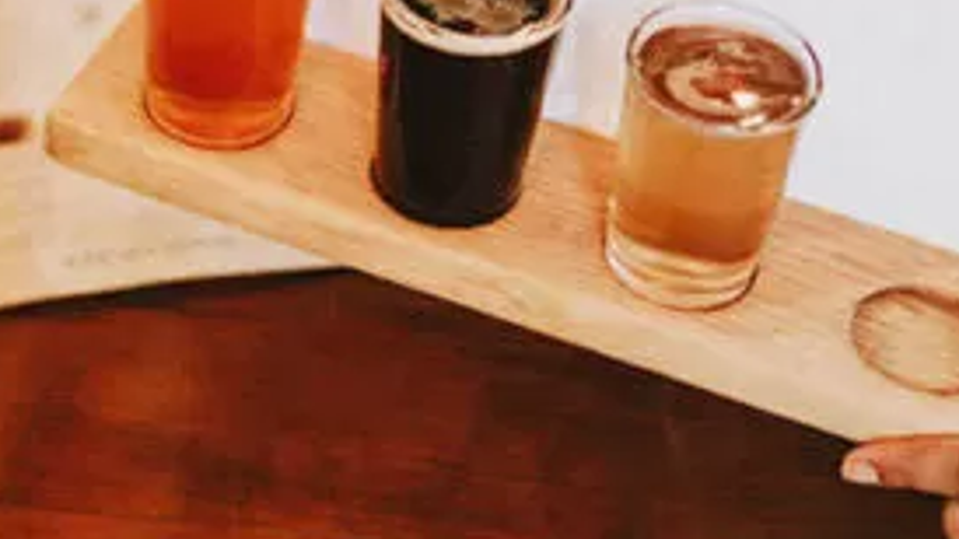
### the depth at the amber beer glass at (705, 148)? Reply in plain English.
It's roughly 73.3 cm from the lens.

### What's the camera depth reading for the dark stout beer glass at (463, 68)? Reply in plain English.
Its depth is about 73.4 cm.

### Before I do anything, I need to know how wide the amber beer glass at (705, 148) is. Reply in plain English.
Something like 5.3 cm.

### how big is the amber beer glass at (705, 148) lengthwise
Reply in plain English.
close to 9.2 cm

